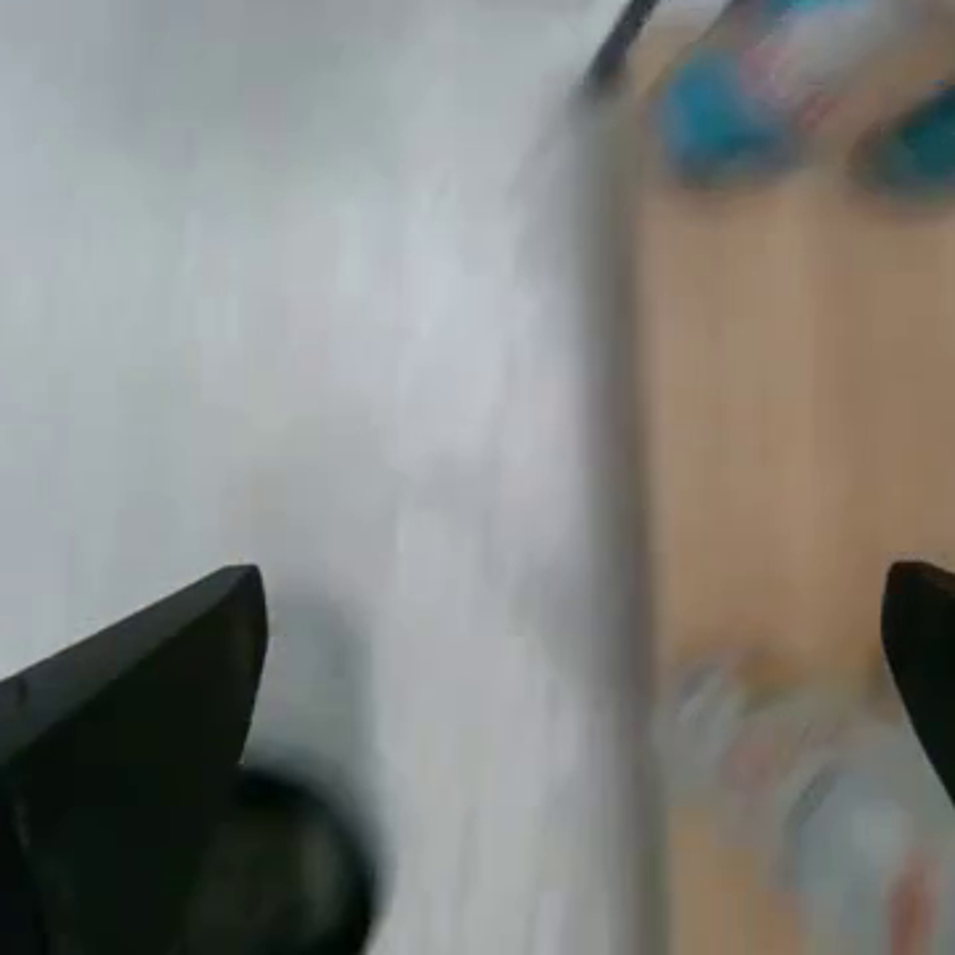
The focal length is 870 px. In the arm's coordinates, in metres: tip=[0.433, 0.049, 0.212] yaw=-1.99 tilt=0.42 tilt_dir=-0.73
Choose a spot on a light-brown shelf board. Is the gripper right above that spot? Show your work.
Light-brown shelf board: at (855, 317)
Where the gripper would land: (442, 547)
Gap right in the image ≈ 0.137 m
Gap up in the image ≈ 0.081 m
Image right, in the arm's axes = (cos(yaw), sin(yaw)) = (cos(-1.99), sin(-1.99)) = (-0.407, -0.913)
Image up, in the arm's axes = (-sin(yaw), cos(yaw)) = (0.913, -0.407)
Move = gap right × image right + gap up × image up = 0.137 × (-0.407, -0.913) + 0.081 × (0.913, -0.407) = (0.018, -0.158) m
Target = tip + move = (0.433, 0.049) + (0.018, -0.158) = (0.451, -0.109) m
Length of the move = √(0.018² + (-0.158)²) = 0.159 m
Lined up (within 0.02 m)? 0.159 ≥ 0.02, so no
